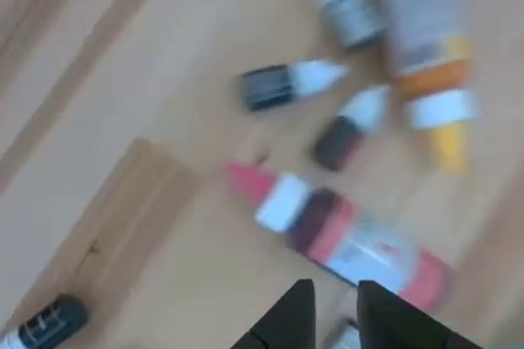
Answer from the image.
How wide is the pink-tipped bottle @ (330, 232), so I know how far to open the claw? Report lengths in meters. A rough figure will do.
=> 0.03 m
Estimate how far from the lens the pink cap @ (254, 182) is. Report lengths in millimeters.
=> 207 mm
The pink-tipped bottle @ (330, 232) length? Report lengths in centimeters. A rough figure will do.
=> 13 cm
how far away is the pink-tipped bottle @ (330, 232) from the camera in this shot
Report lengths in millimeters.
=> 180 mm
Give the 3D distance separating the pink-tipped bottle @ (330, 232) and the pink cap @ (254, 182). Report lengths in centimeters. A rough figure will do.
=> 5 cm
